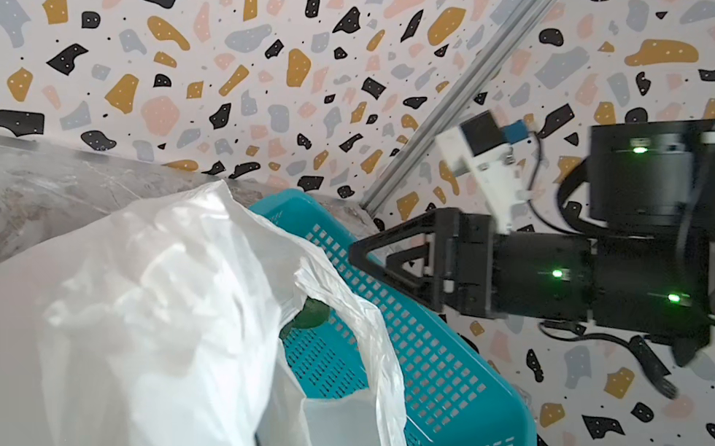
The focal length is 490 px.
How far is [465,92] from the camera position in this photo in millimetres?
910

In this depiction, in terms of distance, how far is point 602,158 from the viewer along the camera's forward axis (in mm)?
355

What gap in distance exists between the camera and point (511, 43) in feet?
2.854

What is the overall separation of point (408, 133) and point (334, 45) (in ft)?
0.943

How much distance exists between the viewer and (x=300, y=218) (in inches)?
23.76

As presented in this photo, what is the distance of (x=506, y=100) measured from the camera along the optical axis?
34.97 inches

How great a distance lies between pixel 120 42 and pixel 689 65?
2.423 ft

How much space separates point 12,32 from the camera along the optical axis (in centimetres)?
43.6

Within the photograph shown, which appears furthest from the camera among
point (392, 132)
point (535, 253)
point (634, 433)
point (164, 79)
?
point (392, 132)

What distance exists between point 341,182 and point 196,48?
42.5cm

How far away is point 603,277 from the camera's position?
1.191 ft

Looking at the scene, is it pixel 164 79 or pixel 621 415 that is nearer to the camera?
pixel 164 79

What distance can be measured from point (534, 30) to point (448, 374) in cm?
54.6

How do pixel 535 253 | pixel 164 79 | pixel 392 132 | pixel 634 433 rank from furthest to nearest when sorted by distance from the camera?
pixel 392 132
pixel 634 433
pixel 164 79
pixel 535 253

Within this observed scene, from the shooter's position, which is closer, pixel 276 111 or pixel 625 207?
pixel 625 207

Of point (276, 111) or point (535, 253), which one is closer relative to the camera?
point (535, 253)

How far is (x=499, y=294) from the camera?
1.266ft

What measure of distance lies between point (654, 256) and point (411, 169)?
645 mm

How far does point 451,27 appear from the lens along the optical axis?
31.83 inches

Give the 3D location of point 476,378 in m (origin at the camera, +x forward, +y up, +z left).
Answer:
(0.608, -0.159, -0.120)

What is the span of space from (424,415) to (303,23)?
48.2 cm

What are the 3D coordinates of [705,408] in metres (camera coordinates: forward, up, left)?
(0.741, -0.206, -0.403)

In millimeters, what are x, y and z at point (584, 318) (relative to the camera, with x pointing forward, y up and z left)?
(373, -56, -140)
